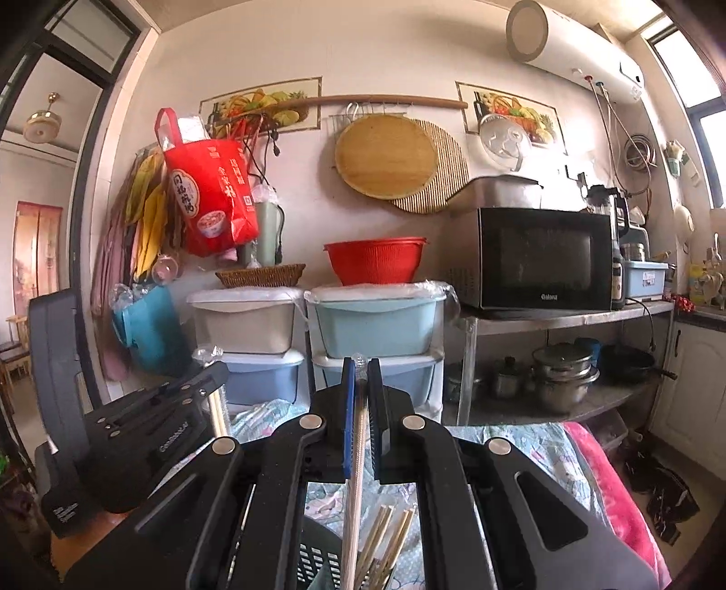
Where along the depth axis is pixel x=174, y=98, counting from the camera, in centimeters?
89.8
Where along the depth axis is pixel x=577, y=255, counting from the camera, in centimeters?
54.0
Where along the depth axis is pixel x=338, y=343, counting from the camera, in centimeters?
67.4
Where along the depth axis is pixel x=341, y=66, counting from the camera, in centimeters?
90.4
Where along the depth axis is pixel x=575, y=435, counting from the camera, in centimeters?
39.8
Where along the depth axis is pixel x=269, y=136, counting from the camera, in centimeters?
92.9
